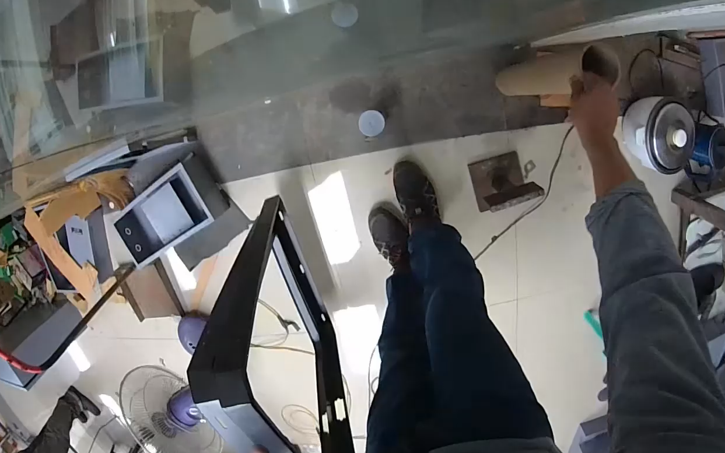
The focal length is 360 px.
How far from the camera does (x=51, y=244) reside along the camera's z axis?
3.519 feet

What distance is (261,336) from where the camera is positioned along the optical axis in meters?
1.284

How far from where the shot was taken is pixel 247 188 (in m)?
1.077

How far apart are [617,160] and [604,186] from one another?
2.18 inches

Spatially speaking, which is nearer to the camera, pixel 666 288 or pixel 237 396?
pixel 666 288

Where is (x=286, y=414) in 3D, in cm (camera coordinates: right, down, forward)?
(-35.2, 86.0, 145.9)

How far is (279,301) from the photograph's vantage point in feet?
4.092

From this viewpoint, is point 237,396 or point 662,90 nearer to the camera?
point 237,396

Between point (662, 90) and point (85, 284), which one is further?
point (85, 284)

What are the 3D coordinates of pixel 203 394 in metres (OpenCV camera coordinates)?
(-0.186, 0.197, 0.356)

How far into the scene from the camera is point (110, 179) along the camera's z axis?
104.6cm

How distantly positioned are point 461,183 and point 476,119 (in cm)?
20.0

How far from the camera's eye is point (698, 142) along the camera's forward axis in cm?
94.0

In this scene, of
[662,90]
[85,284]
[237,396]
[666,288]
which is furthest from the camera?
[85,284]

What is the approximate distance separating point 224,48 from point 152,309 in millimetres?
1023

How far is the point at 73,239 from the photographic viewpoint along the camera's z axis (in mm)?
1083

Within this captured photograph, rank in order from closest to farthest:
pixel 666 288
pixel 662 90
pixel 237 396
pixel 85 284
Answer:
pixel 666 288
pixel 237 396
pixel 662 90
pixel 85 284

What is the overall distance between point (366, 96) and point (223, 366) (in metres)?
0.826

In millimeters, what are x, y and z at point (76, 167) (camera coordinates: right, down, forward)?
(-834, -154, 792)

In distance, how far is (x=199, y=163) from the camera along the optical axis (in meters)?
1.060

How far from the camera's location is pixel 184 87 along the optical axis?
97.7 centimetres

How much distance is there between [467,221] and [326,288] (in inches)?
20.16

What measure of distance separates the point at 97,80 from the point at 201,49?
1.262 ft
